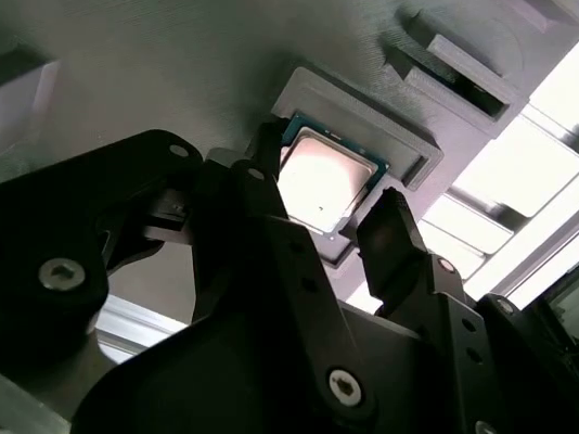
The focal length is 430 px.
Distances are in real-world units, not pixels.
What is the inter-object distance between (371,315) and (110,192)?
0.060m

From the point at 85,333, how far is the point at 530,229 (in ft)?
0.584

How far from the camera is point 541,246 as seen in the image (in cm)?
18.7

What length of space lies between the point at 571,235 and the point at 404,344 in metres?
0.141

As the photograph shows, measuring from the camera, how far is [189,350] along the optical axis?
66 mm

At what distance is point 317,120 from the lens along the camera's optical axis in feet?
0.456

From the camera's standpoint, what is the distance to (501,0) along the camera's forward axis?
0.414 ft

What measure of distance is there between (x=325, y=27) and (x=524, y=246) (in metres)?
0.130

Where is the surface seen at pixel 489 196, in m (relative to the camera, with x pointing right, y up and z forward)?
(0.082, 0.008, 0.174)

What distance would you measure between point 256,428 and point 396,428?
2.3 centimetres

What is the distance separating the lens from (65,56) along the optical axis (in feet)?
0.457

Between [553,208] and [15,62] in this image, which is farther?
[553,208]

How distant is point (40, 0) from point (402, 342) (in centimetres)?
14.2

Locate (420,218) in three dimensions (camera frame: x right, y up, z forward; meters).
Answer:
(0.052, -0.001, 0.172)

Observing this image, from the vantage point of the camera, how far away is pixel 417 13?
0.129 metres

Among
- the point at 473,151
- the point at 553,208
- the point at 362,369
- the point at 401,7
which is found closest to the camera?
the point at 362,369

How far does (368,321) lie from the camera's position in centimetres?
8.7

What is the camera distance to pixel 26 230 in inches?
2.81

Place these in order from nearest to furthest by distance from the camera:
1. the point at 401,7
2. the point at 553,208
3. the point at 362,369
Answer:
the point at 362,369 → the point at 401,7 → the point at 553,208

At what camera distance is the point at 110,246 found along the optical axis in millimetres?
98

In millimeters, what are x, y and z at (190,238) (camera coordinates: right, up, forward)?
(-26, -6, 115)

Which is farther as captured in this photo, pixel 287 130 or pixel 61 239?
pixel 287 130

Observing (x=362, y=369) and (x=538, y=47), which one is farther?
(x=538, y=47)
